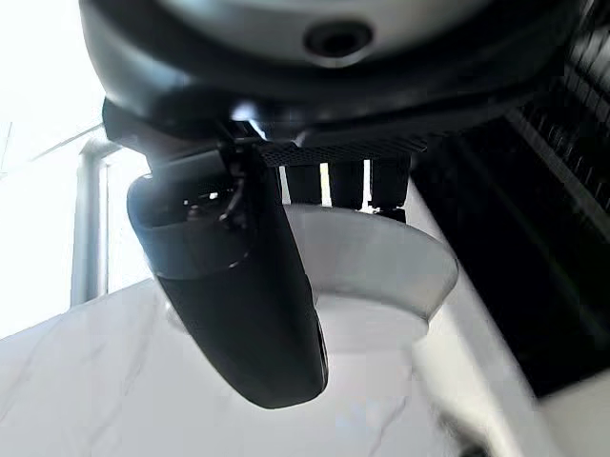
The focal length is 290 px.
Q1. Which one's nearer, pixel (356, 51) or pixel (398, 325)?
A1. pixel (356, 51)

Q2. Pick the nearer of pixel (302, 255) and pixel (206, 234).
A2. pixel (206, 234)

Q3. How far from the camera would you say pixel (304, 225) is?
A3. around 0.117 meters

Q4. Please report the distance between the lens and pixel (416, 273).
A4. around 0.131 meters

